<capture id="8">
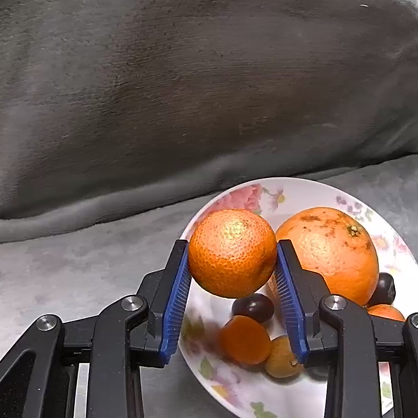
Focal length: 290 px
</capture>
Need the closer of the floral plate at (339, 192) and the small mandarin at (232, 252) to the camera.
The small mandarin
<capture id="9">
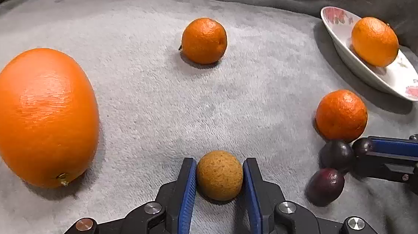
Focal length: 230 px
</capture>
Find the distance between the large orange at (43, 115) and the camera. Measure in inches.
Roughly 2.8 inches
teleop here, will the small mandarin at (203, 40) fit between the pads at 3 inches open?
Yes
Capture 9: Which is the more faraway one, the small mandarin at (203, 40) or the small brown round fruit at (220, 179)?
The small mandarin
